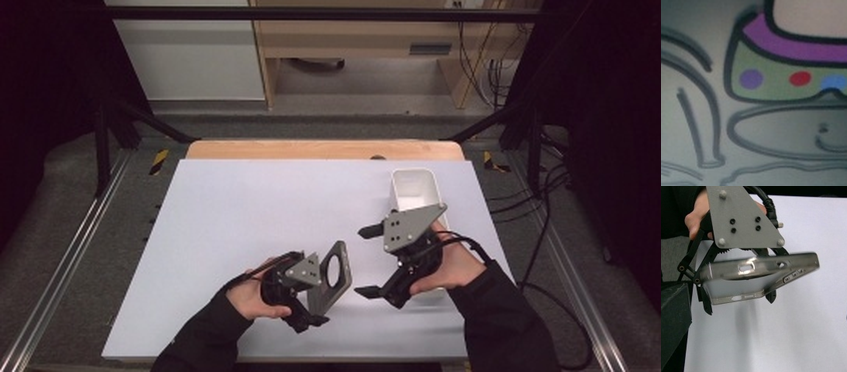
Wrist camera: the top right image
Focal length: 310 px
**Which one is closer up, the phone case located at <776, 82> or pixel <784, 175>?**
phone case located at <776, 82>

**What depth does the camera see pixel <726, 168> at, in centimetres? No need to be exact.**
8

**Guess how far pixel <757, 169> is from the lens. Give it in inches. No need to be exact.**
3

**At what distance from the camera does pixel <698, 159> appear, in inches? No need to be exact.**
3

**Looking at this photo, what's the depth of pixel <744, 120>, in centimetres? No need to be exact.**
6

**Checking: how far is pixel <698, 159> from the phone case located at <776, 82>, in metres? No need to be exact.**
0.03

